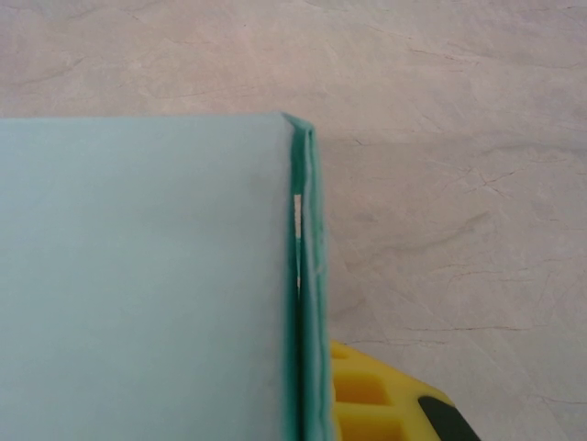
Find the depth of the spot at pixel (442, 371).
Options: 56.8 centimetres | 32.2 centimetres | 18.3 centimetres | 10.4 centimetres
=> 18.3 centimetres
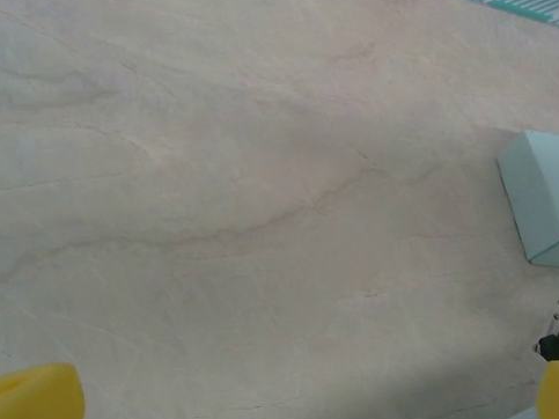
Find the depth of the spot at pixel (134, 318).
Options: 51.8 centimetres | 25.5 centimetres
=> 25.5 centimetres
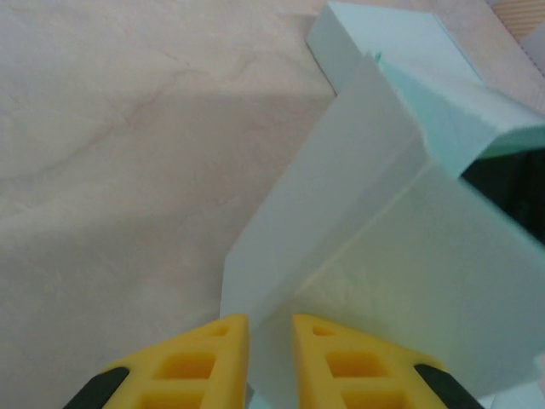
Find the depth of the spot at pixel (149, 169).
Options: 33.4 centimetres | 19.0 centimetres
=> 19.0 centimetres
